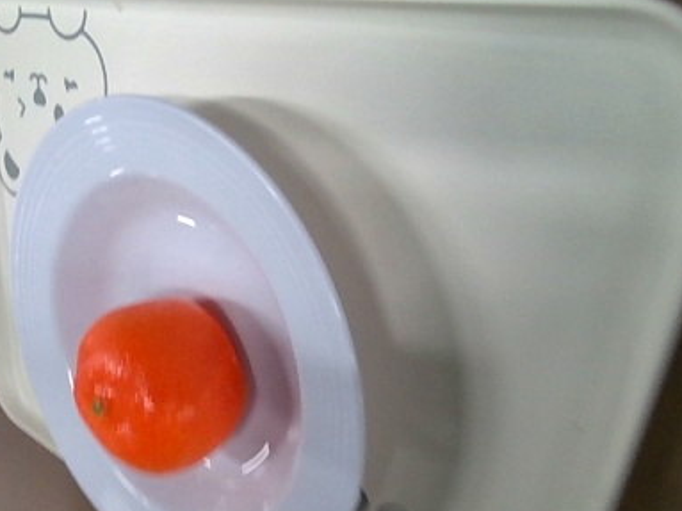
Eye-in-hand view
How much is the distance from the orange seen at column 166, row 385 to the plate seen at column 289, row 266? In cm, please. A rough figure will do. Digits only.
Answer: 8
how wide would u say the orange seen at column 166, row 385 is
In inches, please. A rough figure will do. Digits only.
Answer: 3
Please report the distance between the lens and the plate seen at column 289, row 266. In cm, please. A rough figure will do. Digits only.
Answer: 23
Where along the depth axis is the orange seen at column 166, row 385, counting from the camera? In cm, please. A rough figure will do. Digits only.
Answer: 28
